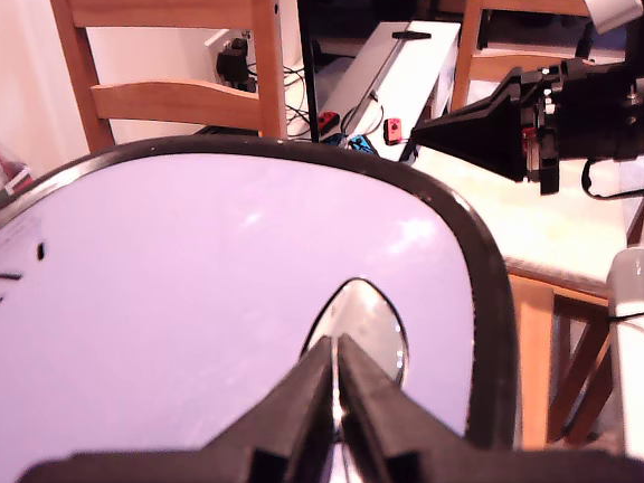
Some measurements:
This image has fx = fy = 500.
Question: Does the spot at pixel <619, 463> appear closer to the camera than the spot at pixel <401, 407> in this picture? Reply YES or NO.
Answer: YES

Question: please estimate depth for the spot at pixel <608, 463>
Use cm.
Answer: 6 centimeters

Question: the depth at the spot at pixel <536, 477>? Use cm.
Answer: 5 centimeters

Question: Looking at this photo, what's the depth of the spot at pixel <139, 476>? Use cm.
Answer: 6 centimeters

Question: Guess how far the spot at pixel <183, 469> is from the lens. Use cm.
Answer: 6 centimeters

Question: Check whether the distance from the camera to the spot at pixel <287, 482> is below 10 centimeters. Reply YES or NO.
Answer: YES

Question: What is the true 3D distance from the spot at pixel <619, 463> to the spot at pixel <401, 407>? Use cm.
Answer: 4 centimeters

